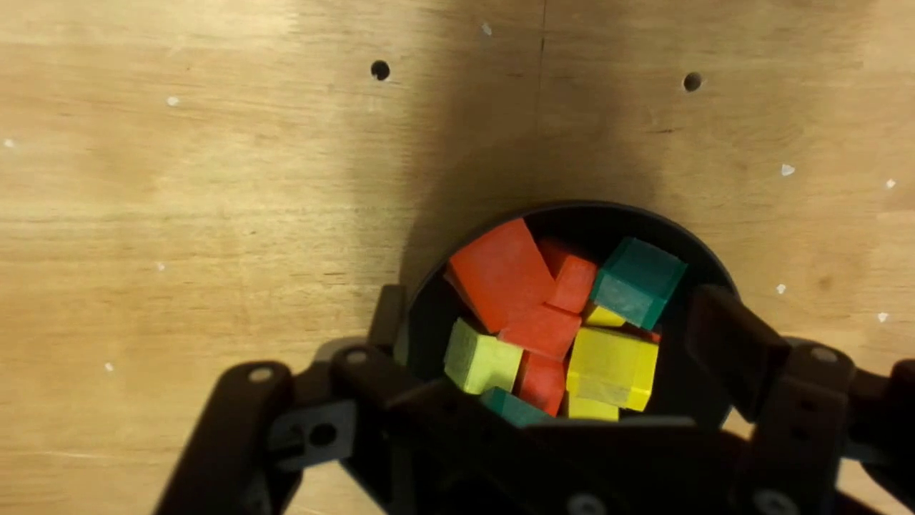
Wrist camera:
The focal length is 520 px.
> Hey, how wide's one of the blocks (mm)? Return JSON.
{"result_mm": 42}
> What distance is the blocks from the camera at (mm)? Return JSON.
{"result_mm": 266}
